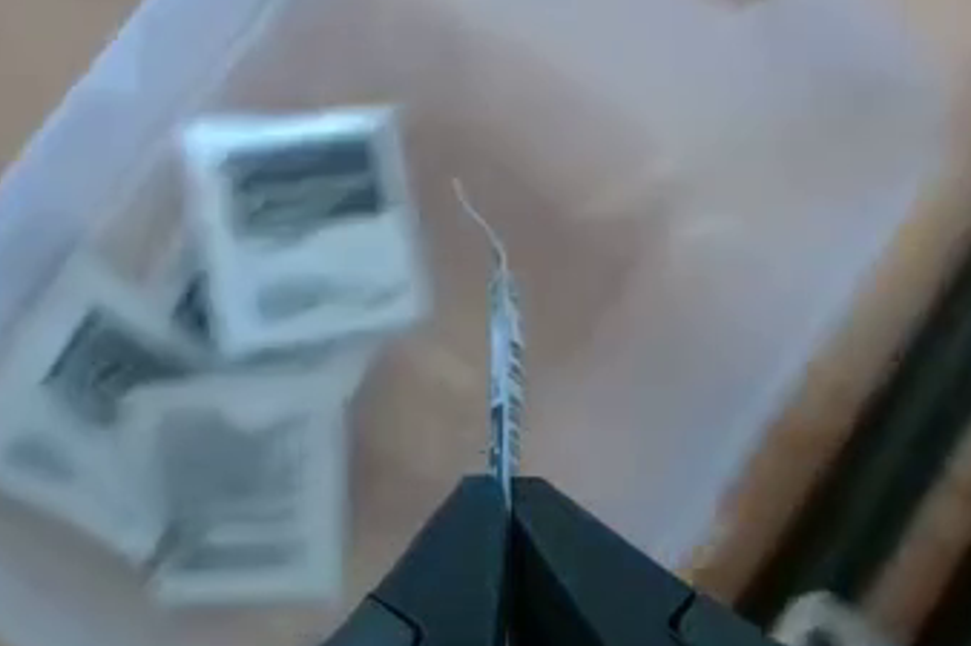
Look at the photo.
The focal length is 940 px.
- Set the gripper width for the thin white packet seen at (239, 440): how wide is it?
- 4.4 centimetres
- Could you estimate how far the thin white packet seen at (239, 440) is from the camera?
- 21.9 centimetres
